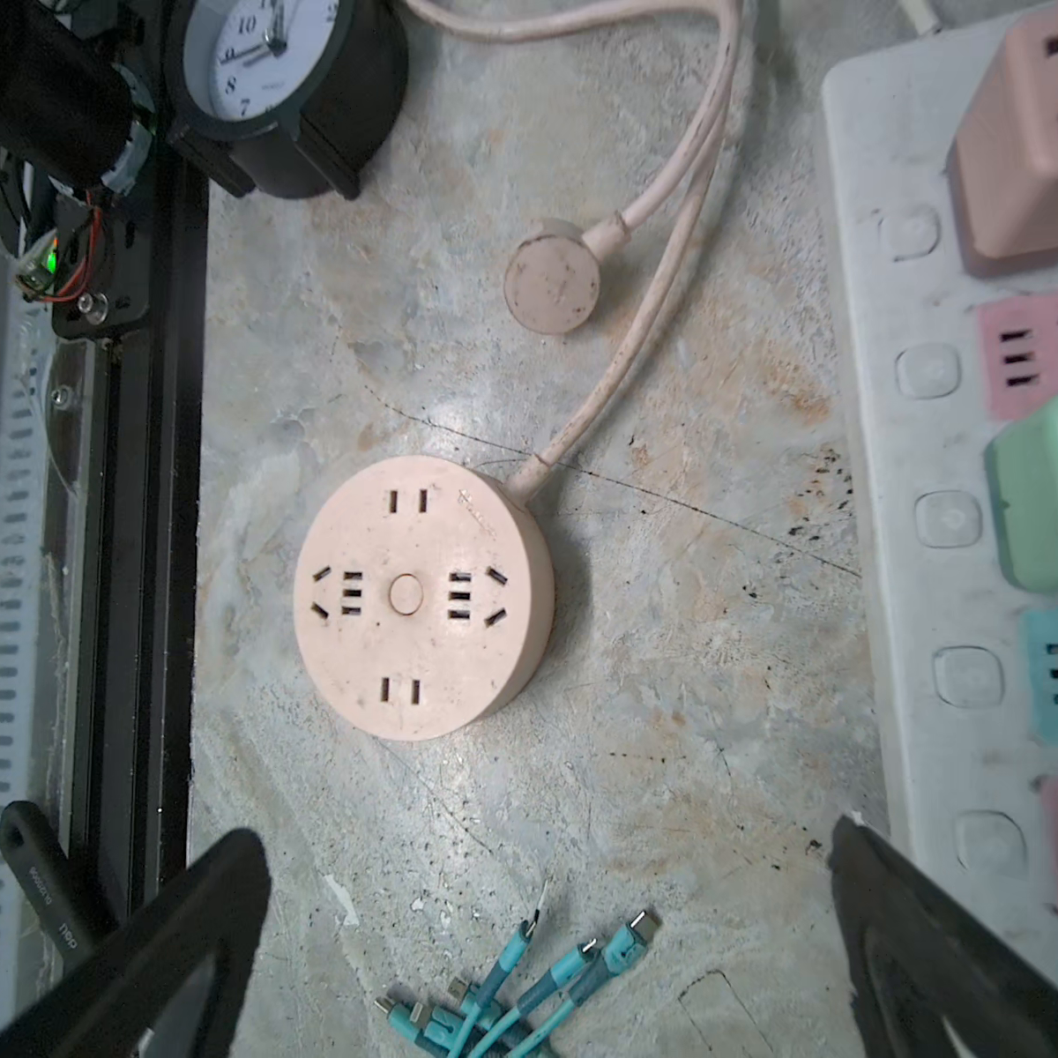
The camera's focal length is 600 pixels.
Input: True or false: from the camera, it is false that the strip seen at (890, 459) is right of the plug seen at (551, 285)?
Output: false
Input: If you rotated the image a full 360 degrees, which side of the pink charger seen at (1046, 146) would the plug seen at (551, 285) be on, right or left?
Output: left
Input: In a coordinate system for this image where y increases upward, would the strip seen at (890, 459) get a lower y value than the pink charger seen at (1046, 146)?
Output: yes
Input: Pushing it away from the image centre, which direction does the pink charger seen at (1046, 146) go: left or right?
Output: right
